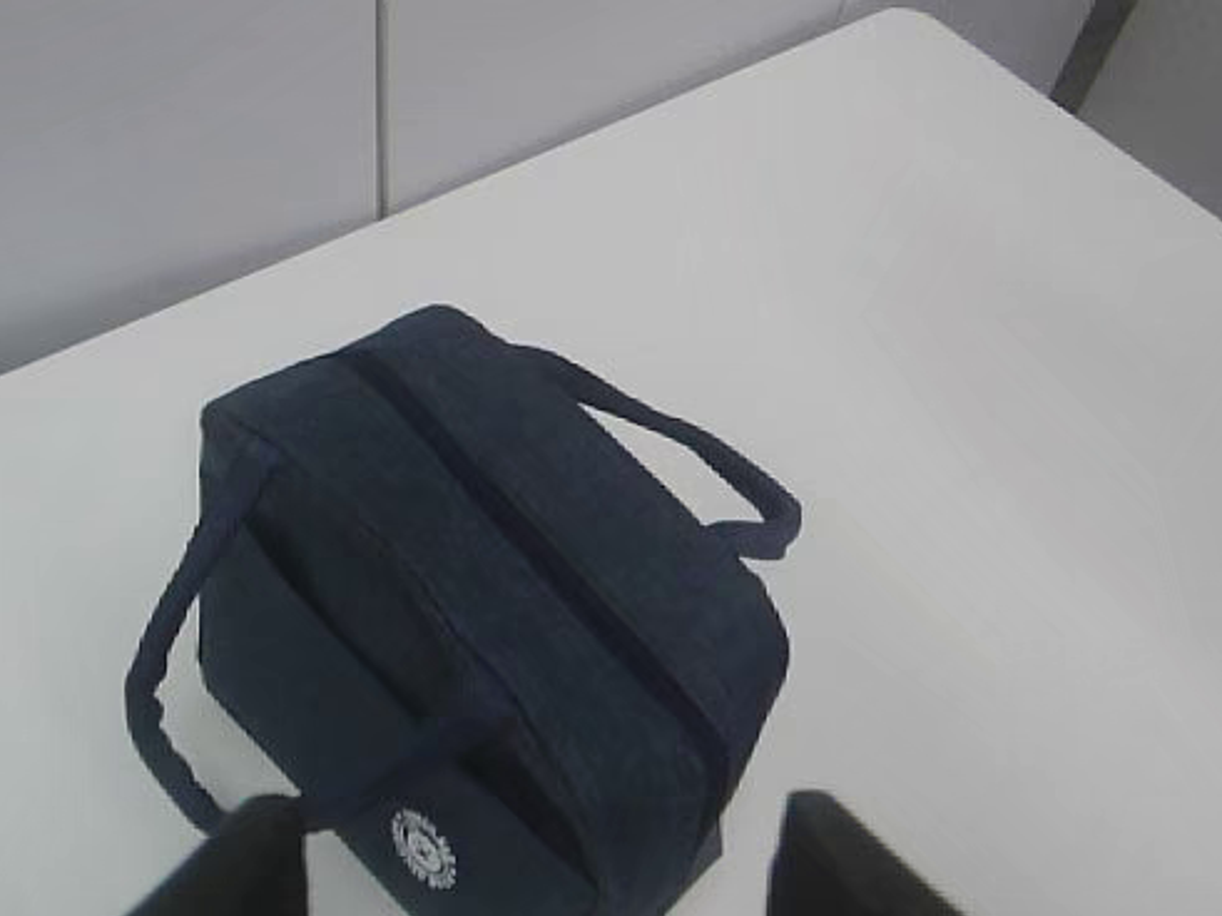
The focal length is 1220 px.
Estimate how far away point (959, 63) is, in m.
0.887
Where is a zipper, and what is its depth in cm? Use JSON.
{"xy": [372, 372], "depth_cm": 43.4}
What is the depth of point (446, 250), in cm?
73.3
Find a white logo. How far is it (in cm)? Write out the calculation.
Position in the image: (426, 852)
Edge pixels: (398, 811), (449, 888)
Size in the image = sqrt((449 - 398)^2 + (888 - 811)^2) = 92 px
Real size: about 3.4 cm
Depth = focal length * real size / size in the image = 1220 * 3.4 / 92 = 45.1 cm
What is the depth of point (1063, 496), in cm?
65.4
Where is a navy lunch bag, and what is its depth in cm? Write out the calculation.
Position in the image: (503, 665)
Edge pixels: (203, 516), (733, 791)
Size in the image = sqrt((733 - 203)^2 + (791 - 516)^2) = 597 px
Real size: about 19.9 cm
Depth = focal length * real size / size in the image = 1220 * 19.9 / 597 = 40.7 cm
